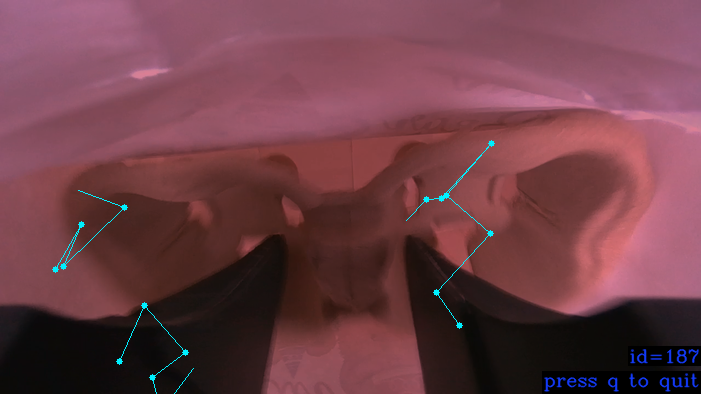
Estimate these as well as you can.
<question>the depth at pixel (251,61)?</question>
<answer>236mm.</answer>
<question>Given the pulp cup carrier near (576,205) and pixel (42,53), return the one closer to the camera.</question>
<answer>The pulp cup carrier near (576,205).</answer>
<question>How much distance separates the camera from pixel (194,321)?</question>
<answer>65mm.</answer>
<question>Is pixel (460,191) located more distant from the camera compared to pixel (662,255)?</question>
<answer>No.</answer>
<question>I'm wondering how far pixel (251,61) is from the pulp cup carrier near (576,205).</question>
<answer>206mm.</answer>
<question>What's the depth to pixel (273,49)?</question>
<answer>235mm.</answer>
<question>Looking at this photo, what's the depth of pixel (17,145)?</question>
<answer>230mm.</answer>
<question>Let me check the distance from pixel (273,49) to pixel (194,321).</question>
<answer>209mm.</answer>
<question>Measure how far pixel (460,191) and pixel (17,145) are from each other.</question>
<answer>278mm.</answer>
